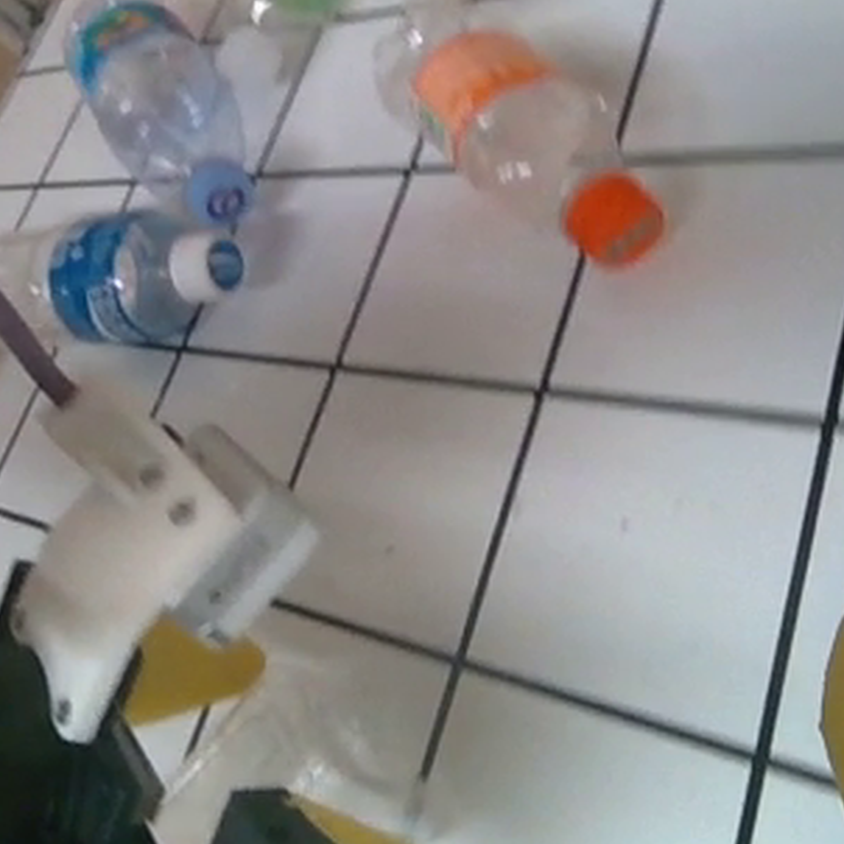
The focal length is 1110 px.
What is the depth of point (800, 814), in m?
0.287
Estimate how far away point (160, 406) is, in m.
0.529
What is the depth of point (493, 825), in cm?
33.4
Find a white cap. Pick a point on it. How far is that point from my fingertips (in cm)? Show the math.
Where the fingertips would meet: at (311, 676), depth ≈ 9.3 cm
White cap: at (205, 258), depth ≈ 49.4 cm
Forward = object depth - fingertip depth = 49.4 - 9.3 = 40.1 cm
Right of the fingertips ≈ -3.8 cm
Down from the fingertips ≈ -3.9 cm
Total distance = sqrt(forward^2 + right^2 + down^2) = sqrt(40.1^2 + (-3.8)^2 + (-3.9)^2) = 40.5 cm
